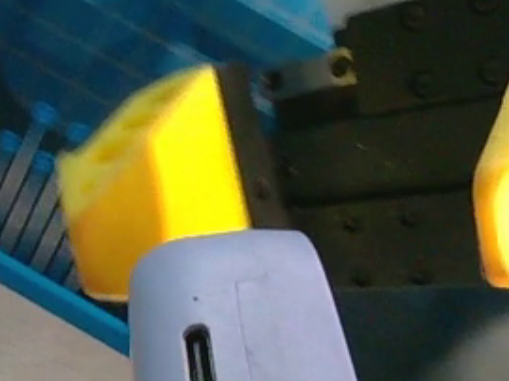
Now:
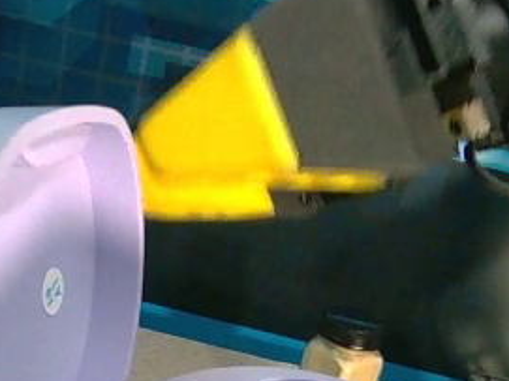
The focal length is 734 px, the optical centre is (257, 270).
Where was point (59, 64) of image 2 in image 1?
[89, 46]
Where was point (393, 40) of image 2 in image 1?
out of view
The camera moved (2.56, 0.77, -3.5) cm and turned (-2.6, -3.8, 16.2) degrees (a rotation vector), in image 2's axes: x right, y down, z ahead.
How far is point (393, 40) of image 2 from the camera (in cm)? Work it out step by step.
In image 1: out of view, so can't triangulate
Depth ≈ 18.5 cm
